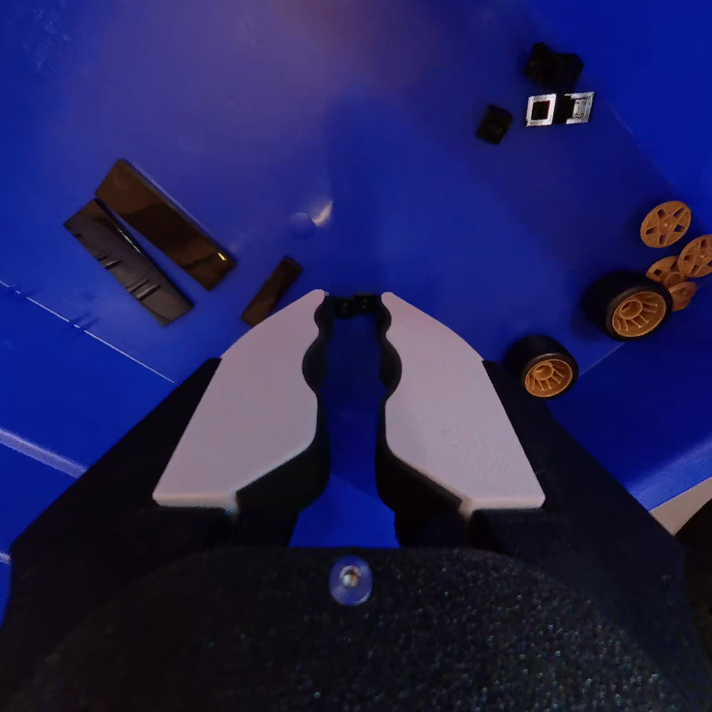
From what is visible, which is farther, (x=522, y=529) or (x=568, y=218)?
(x=568, y=218)

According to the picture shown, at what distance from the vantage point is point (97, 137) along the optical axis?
4.53 inches

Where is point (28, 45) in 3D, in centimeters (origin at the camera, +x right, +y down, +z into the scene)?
(-9.7, -9.2, 10.2)

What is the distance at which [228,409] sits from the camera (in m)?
0.08

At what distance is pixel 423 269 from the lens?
0.14 m

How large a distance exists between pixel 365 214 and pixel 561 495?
101mm

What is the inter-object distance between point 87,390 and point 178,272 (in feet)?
0.18

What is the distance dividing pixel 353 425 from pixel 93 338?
0.12m

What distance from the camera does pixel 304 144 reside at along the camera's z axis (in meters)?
0.12

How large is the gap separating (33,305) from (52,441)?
0.06m

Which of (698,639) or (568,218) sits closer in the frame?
(698,639)

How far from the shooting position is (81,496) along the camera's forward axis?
0.212ft

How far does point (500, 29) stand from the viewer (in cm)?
9.9

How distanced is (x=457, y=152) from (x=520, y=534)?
0.11 meters

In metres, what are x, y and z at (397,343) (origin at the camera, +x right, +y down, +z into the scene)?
(0.011, -0.004, 0.099)

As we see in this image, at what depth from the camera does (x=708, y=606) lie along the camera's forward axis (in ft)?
0.73

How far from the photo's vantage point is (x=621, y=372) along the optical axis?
0.15 meters

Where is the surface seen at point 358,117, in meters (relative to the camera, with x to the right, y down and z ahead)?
(0.001, -0.076, 0.111)

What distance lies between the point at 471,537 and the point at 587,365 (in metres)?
0.12

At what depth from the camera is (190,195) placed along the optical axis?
0.408ft
